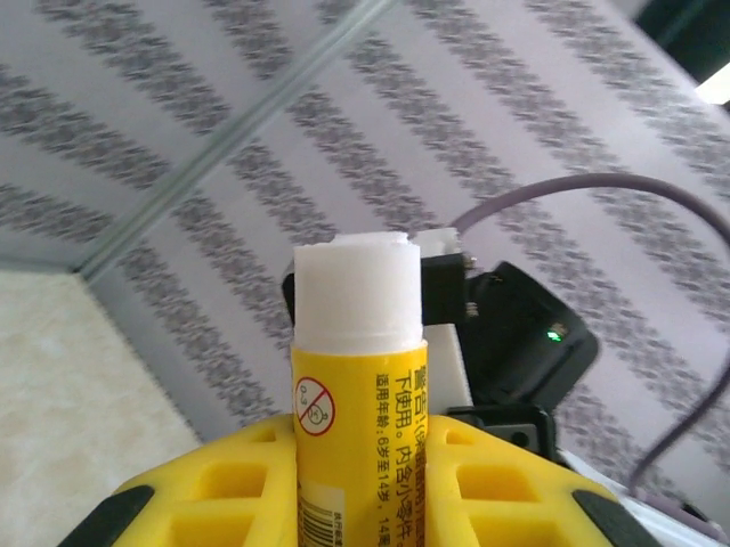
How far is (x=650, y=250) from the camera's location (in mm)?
678

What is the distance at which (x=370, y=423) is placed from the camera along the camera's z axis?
0.237ft

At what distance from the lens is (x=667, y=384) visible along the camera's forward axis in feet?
2.192

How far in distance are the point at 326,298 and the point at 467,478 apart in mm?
37

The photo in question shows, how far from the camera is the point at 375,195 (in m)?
0.740

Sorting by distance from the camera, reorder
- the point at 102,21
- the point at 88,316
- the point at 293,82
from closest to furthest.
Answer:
the point at 102,21 → the point at 88,316 → the point at 293,82

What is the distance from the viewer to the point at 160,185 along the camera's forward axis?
0.761m

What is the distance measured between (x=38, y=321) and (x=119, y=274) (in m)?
0.217

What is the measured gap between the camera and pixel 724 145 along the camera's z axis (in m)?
0.669

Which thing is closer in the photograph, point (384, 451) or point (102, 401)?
point (384, 451)

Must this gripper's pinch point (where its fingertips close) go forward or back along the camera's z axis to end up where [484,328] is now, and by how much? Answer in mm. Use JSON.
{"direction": "forward", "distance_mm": 126}

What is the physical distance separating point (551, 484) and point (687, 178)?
0.791 m

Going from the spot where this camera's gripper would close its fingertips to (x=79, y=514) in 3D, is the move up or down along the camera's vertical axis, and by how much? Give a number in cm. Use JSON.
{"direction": "down", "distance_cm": 20.3}

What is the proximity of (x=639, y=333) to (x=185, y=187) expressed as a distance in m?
0.773

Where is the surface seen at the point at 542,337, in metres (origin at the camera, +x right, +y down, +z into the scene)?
(0.087, 0.029, 0.211)

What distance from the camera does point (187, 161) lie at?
0.761 meters

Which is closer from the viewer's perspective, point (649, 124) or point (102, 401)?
point (102, 401)

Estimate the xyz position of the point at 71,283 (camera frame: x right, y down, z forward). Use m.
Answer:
(-0.455, 0.009, 0.707)

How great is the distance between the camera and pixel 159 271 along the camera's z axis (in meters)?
0.784

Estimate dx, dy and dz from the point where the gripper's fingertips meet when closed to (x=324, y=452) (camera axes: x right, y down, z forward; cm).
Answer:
(-0.6, -0.5, -2.0)

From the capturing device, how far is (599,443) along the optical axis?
67.8 centimetres

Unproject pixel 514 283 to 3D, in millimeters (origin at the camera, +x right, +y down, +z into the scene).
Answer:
(77, 3, 219)

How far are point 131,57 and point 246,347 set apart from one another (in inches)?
17.73

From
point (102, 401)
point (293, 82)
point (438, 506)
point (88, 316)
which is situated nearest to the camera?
point (438, 506)

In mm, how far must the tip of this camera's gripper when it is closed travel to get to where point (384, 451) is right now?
22

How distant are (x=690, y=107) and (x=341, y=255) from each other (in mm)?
833

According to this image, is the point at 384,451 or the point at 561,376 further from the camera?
the point at 561,376
